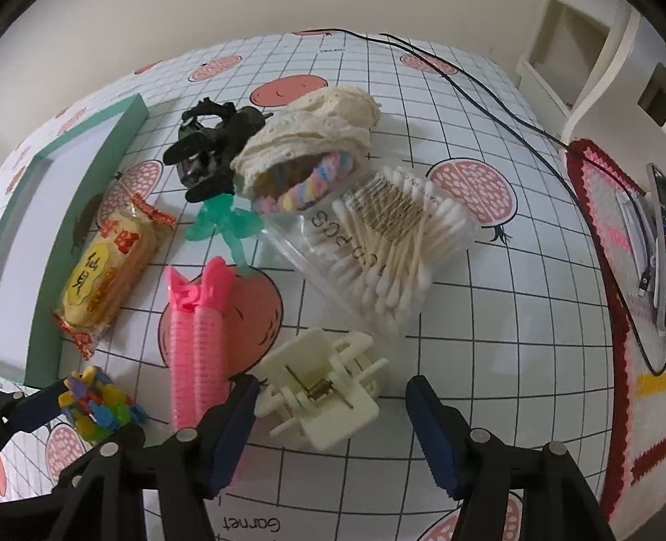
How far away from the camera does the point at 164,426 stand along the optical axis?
113 mm

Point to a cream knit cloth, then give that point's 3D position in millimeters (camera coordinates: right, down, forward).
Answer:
(311,127), at (-9, -62, 112)

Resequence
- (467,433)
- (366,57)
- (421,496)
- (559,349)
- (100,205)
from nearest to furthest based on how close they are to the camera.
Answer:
(467,433) → (421,496) → (559,349) → (100,205) → (366,57)

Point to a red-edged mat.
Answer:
[621,275]

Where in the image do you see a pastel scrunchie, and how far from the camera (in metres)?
[306, 190], 0.124 metres

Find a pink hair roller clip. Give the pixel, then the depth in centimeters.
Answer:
[196, 344], 10.9 centimeters

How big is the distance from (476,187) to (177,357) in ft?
0.669

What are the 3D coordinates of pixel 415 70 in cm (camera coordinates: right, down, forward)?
(9.2, -22.4, 24.7)

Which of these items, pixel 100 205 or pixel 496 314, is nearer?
pixel 496 314

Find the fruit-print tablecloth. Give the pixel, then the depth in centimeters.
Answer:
(486,349), 12.9 centimeters

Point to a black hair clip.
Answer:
(207, 150)

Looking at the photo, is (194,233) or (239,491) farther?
(194,233)

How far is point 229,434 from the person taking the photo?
72mm

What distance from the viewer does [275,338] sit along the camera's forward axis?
134mm

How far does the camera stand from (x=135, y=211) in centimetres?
15.8

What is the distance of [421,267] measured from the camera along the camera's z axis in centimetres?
11.8

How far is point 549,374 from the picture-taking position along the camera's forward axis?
12.0 cm

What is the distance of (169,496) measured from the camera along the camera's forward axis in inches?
1.63

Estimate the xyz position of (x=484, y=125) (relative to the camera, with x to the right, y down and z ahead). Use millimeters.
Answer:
(136, -135, 206)

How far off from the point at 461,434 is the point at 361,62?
1.102 ft

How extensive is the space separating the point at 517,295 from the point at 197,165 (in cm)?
20.0

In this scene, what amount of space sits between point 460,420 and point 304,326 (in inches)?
3.39

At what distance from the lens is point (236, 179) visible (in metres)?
0.124
